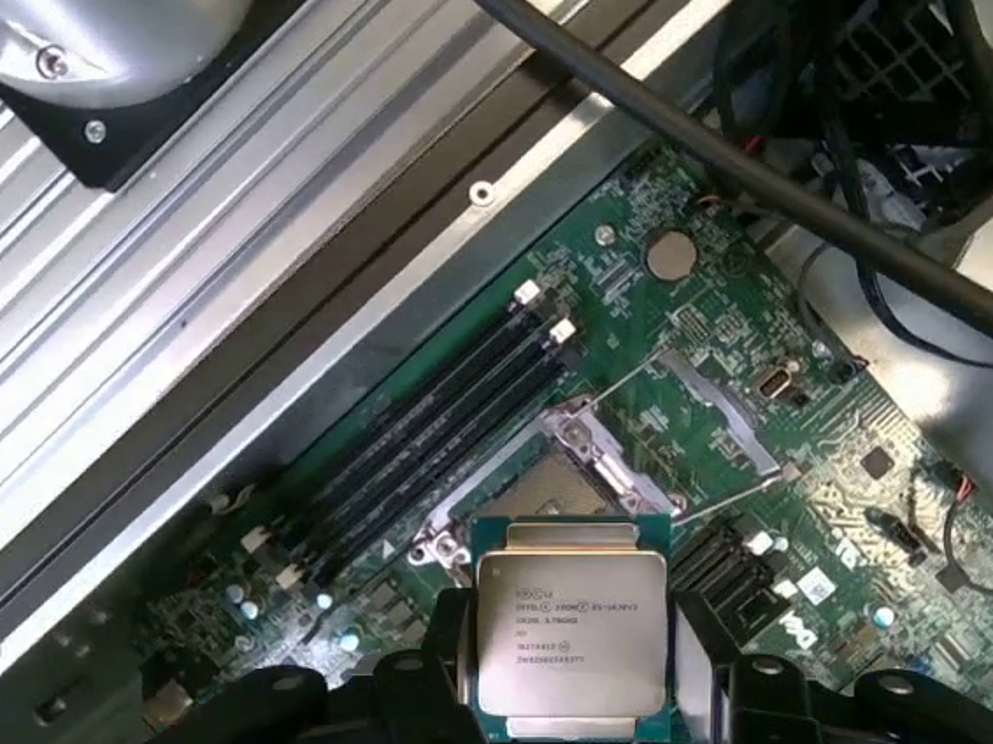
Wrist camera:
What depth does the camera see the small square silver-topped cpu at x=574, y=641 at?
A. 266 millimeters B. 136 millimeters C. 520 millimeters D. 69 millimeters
B.
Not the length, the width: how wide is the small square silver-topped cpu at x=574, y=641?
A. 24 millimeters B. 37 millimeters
B.
